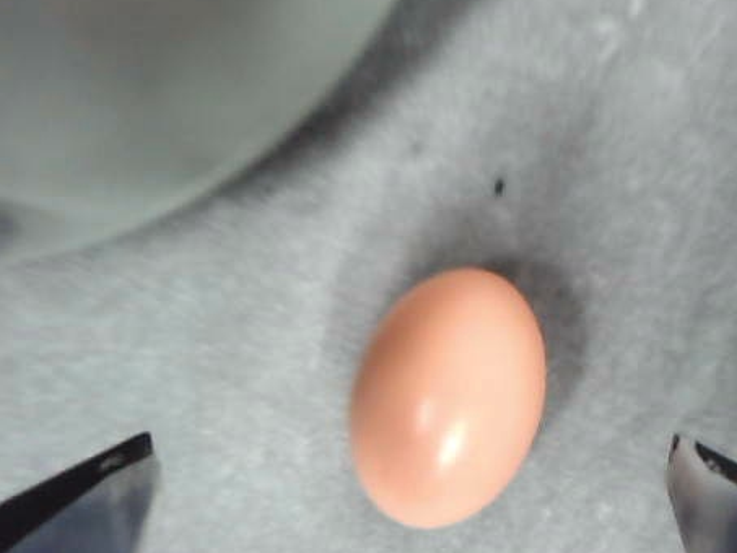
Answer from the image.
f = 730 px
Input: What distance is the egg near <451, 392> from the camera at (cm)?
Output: 15.7 cm
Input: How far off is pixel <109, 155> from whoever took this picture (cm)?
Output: 14.0 cm
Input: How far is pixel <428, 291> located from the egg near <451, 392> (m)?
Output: 0.024 m
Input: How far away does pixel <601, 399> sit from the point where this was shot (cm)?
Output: 18.2 cm
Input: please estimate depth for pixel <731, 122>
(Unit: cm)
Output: 18.2 cm
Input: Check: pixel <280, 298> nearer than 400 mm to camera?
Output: yes
